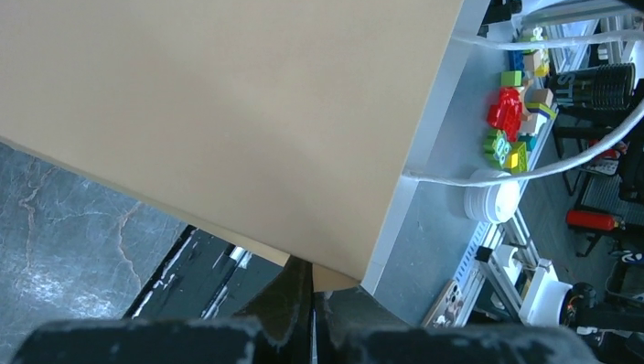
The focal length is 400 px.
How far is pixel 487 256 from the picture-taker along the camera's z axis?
0.744 metres

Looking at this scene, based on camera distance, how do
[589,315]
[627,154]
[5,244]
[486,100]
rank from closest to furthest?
[5,244]
[486,100]
[589,315]
[627,154]

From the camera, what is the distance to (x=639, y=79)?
1.187 meters

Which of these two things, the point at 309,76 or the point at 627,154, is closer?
the point at 309,76

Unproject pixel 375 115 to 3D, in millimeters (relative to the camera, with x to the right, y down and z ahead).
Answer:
(14, -17, 103)

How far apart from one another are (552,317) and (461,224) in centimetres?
39.6

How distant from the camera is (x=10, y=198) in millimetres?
264

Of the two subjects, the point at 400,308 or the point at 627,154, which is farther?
the point at 627,154

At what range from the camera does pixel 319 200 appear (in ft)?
0.337

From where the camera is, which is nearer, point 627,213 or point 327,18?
point 327,18

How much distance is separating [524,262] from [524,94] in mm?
384

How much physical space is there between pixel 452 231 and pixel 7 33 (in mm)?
661

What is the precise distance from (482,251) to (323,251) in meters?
0.720

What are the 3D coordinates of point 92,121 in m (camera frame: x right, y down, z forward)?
(-0.059, -0.016, 0.101)

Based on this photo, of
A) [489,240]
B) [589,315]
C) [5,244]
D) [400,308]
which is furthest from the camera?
[589,315]

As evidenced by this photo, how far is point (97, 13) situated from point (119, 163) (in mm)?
39

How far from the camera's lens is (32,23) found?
0.103 metres

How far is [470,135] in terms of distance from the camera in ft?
2.214

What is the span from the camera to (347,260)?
10.3 cm

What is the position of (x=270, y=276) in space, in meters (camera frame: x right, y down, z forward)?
(-0.055, 0.101, 0.417)

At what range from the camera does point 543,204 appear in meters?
3.141

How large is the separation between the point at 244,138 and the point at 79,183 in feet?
0.812

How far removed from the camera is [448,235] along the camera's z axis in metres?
0.668
